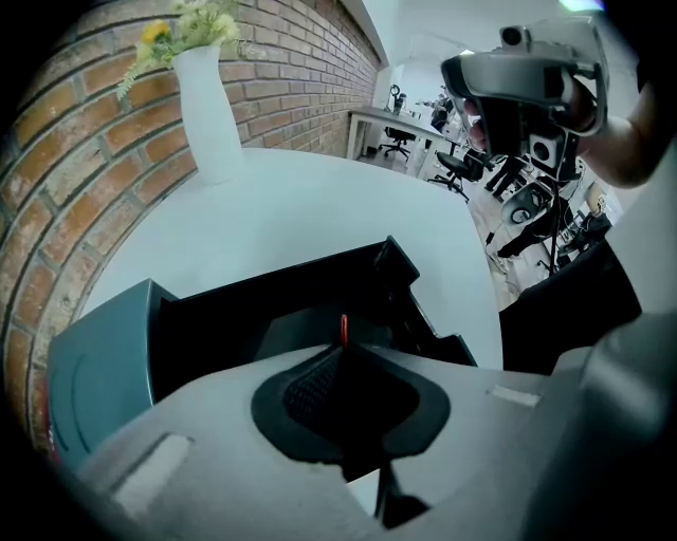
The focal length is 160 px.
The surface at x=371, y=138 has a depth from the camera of 2.17 meters.
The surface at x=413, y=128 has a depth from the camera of 0.96 meters.
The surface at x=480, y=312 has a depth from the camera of 0.15 meters.
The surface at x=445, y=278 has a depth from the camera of 0.18 meters.
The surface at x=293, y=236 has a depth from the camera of 0.19 meters.
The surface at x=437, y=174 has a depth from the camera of 1.97 meters.
